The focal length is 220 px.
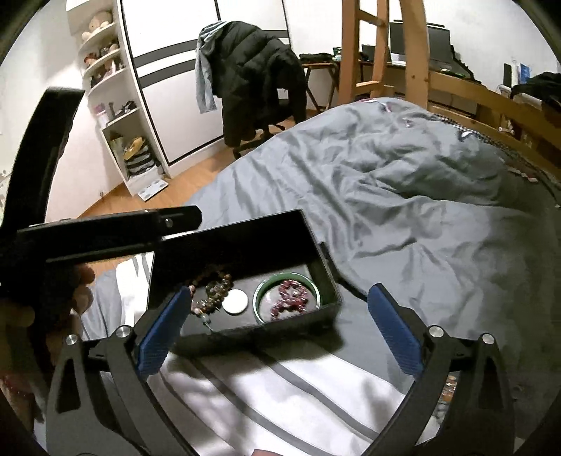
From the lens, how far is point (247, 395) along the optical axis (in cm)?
15.1

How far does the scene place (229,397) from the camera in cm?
15.0

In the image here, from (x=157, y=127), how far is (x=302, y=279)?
6.056 feet

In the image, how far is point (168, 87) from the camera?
1.350m

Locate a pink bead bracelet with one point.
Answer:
[289,298]

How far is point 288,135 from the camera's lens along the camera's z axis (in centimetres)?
41.6

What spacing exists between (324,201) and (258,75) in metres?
1.032

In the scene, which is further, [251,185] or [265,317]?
[251,185]

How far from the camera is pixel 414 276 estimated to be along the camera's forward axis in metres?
0.216

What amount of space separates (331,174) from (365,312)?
0.210 meters

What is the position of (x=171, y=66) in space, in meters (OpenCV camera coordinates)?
(-0.909, -1.334, 1.261)

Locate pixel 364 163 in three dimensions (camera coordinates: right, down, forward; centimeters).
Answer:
(14.4, -10.9, 34.5)

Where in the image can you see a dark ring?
(214, 291)

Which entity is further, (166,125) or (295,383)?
(166,125)

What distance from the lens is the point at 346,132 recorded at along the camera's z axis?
39.2cm

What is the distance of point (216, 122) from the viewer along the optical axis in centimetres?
184.5

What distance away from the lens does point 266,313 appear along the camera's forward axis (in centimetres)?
22.0

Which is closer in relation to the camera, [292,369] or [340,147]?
[292,369]

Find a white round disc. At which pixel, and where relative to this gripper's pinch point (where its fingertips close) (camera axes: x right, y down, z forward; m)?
(236, 302), offset (-0.051, 0.048, 0.100)

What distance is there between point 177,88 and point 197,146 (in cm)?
60.1

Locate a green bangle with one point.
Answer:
(258, 291)
